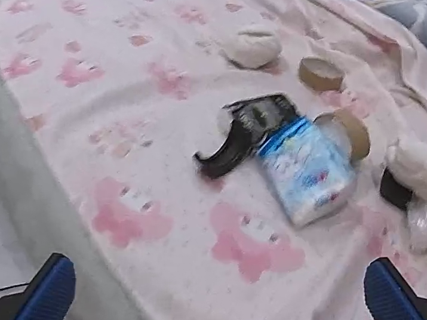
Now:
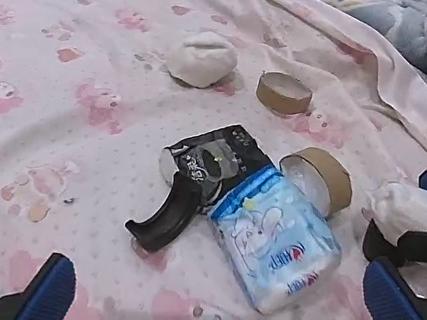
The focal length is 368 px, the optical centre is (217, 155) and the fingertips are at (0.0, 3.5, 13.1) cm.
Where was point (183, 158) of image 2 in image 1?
[237, 113]
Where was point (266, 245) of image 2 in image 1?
[299, 171]
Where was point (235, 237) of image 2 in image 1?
[276, 167]
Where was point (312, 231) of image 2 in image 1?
[334, 160]
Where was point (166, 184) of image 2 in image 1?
[224, 133]
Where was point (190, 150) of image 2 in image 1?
[243, 107]
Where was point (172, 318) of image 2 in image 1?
[226, 224]
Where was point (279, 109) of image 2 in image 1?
[316, 87]
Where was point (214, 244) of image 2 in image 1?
[260, 176]
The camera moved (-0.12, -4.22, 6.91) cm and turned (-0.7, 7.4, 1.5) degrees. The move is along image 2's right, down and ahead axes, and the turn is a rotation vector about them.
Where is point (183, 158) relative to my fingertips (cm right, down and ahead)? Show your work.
Match in image 1: (237, 113)
Lens distortion: small
Corrected for the turn = (237, 113) rotated by (0.7, -7.4, -1.5) degrees = (188, 108)
Disparity in y = 108 - 158 = -50 px
Pixels from centre = 108 - 155 = -47 px
Depth = (focal length · move down - pixels from centre · move ahead) / disparity = (368 · (-4.22) - (-47) · 6.91) / (-50) = (-1552.96 - (-324.77)) / (-50) = -1228.19 / (-50) = 24.6 cm
Right of the camera = (x - centre x) · depth / focal length = (183 - 217) · 24.6 / 368 = -2.3 cm
Down from the camera = (y - centre y) · depth / focal length = (158 - 155) · 24.6 / 368 = 0.2 cm
Offset = (right, down, depth) - fingertips = (-2.3, 0.2, 24.6) - (0.0, 3.5, 13.1) = (-2.3, -3.3, 11.5) cm
Between the fingers? no
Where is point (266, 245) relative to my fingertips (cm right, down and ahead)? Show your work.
Match in image 1: (299, 171)
Lens distortion: small
Corrected for the turn = (299, 171) rotated by (0.7, -7.4, -1.5) degrees = (251, 165)
Disparity in y = 165 - 245 = -80 px
Pixels from centre = 165 - 155 = 10 px
Depth = (focal length · move down - pixels from centre · move ahead) / disparity = (368 · (-4.22) - 10 · 6.91) / (-80) = (-1552.96 - 69.1) / (-80) = -1622.06 / (-80) = 20.3 cm
Right of the camera = (x - centre x) · depth / focal length = (266 - 217) · 20.3 / 368 = 2.7 cm
Down from the camera = (y - centre y) · depth / focal length = (245 - 155) · 20.3 / 368 = 5.0 cm
Offset = (right, down, depth) - fingertips = (2.7, 5.0, 20.3) - (0.0, 3.5, 13.1) = (2.7, 1.5, 7.2) cm
Between the fingers? no
